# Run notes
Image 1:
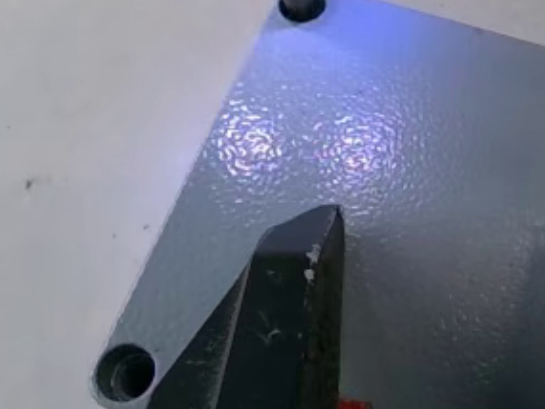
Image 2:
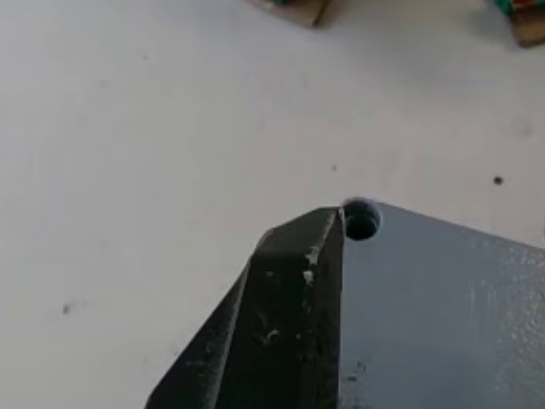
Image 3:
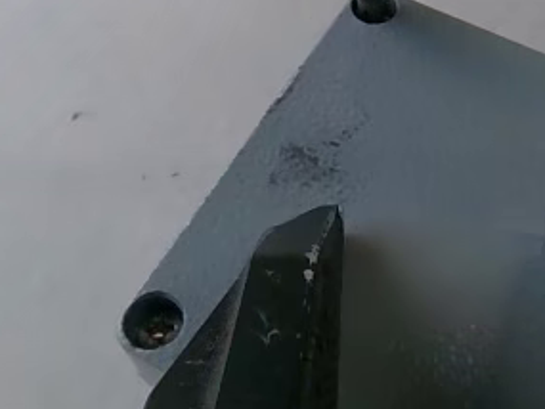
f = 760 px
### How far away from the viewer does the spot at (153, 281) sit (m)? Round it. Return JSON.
{"answer_m": 0.10}

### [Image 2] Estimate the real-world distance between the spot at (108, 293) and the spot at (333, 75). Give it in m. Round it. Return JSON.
{"answer_m": 0.09}

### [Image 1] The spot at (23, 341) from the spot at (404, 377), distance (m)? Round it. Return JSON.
{"answer_m": 0.10}

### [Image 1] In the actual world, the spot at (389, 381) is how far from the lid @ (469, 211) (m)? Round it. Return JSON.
{"answer_m": 0.03}

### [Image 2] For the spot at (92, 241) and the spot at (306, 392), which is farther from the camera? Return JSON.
{"answer": "spot at (92, 241)"}

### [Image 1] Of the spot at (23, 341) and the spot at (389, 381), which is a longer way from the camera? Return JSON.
{"answer": "spot at (23, 341)"}

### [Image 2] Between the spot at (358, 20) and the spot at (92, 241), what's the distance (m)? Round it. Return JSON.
{"answer_m": 0.10}

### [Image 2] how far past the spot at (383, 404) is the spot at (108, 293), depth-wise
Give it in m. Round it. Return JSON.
{"answer_m": 0.08}

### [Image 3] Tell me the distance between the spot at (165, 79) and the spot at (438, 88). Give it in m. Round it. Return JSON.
{"answer_m": 0.09}

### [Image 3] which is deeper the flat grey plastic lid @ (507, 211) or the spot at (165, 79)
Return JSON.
{"answer": "spot at (165, 79)"}

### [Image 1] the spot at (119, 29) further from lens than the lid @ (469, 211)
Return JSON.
{"answer": true}

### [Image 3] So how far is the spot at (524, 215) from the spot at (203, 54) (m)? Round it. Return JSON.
{"answer_m": 0.11}

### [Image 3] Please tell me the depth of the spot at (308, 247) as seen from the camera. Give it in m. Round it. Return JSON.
{"answer_m": 0.08}

